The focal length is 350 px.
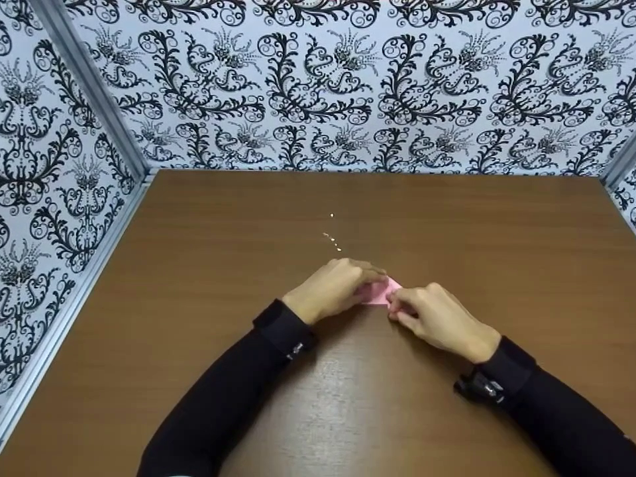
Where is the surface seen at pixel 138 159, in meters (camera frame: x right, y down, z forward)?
(-0.459, -0.203, 0.911)

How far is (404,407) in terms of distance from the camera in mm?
508

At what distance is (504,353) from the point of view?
46.5 centimetres

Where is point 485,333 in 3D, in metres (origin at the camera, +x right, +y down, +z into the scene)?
(0.238, 0.135, 0.480)

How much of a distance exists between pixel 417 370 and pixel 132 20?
805mm

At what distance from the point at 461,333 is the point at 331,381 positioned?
0.694 ft

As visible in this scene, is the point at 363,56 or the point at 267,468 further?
the point at 363,56

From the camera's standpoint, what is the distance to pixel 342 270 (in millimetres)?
554

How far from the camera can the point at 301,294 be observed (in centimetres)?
53.2

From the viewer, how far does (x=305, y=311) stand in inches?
20.33

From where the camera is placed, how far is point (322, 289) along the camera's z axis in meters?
0.535

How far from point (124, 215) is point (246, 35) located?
1.713 ft

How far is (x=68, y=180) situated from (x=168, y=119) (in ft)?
0.796

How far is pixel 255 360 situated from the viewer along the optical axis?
503mm

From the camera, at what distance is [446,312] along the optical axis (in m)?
0.499

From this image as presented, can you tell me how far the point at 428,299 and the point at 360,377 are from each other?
6.46 inches

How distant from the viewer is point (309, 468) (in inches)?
18.04

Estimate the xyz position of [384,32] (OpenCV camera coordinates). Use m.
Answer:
(0.122, -0.377, 0.626)

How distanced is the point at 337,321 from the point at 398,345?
0.113 meters

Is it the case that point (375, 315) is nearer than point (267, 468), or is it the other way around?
point (267, 468)
